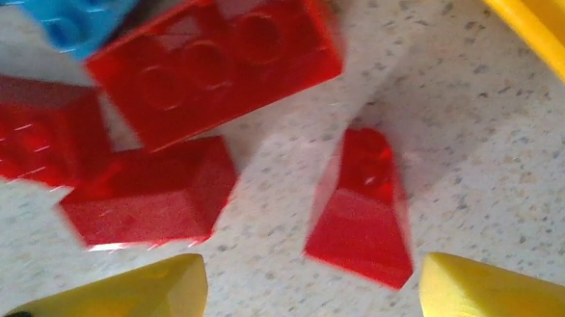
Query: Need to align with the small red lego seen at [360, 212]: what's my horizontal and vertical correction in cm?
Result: 1.3 to the right; 0.9 up
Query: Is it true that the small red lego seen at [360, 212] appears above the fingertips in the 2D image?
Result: yes
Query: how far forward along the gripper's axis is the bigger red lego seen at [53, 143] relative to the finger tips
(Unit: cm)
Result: 3.8
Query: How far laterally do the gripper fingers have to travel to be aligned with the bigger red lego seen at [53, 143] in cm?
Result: 8.3 to the left
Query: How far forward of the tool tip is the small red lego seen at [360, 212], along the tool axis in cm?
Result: 1.2
